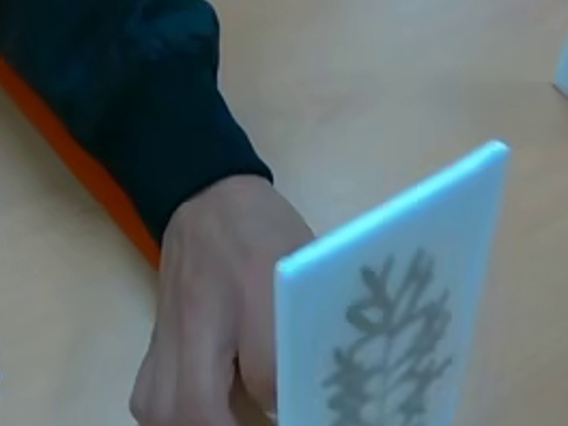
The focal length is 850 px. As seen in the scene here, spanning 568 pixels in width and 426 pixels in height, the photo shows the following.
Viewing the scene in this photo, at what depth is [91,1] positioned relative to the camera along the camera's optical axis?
1.371ft

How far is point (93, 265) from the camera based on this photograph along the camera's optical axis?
40.6cm

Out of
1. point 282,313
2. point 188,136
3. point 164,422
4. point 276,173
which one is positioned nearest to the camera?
point 282,313

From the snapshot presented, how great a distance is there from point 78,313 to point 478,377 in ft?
0.60

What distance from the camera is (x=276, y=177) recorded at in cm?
45.1

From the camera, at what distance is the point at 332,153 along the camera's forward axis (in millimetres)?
464

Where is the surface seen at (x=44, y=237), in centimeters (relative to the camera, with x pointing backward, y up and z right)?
(-41.7, -1.3, -11.9)

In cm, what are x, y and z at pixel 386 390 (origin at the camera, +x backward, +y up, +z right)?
(-28.7, -6.1, 3.5)

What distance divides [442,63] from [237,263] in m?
0.24

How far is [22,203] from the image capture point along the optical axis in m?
0.43

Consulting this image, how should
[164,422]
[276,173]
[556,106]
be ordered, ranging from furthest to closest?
[556,106], [276,173], [164,422]

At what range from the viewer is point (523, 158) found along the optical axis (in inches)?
18.62

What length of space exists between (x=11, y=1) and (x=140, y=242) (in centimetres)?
14.0

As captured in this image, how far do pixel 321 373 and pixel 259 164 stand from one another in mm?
153

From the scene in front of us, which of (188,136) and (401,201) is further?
(188,136)

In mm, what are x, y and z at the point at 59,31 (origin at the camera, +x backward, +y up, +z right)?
(-423, 88, -110)

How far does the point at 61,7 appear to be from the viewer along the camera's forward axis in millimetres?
422

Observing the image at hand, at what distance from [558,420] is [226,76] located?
26.9 centimetres

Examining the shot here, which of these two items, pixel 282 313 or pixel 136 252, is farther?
pixel 136 252

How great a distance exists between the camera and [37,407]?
13.82 inches

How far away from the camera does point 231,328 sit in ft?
1.08

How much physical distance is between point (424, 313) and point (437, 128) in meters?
0.23

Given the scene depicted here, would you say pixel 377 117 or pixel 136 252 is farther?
pixel 377 117
